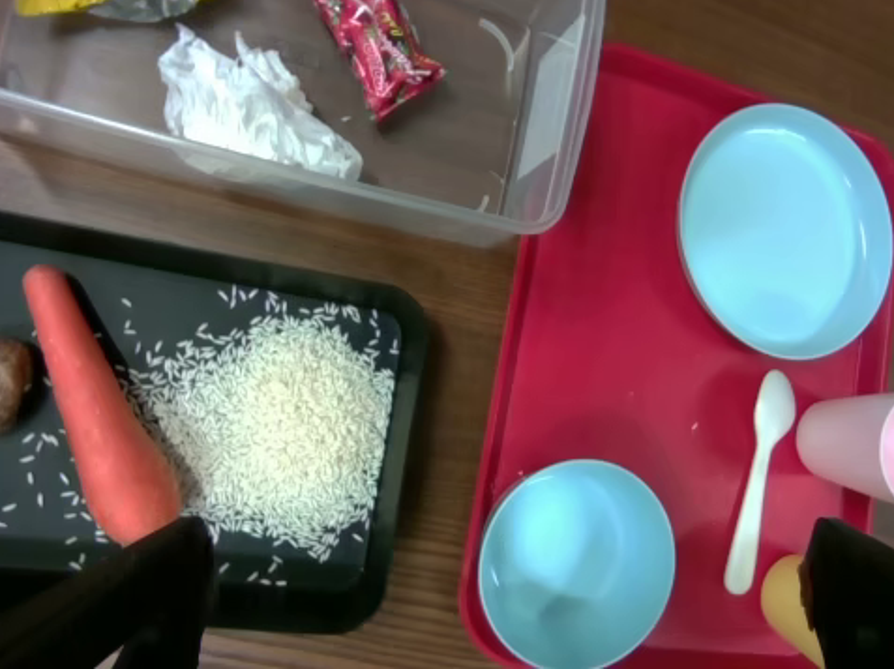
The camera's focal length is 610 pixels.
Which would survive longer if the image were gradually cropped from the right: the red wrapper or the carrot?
the carrot
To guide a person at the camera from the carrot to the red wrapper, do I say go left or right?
right
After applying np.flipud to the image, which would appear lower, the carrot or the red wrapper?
the red wrapper
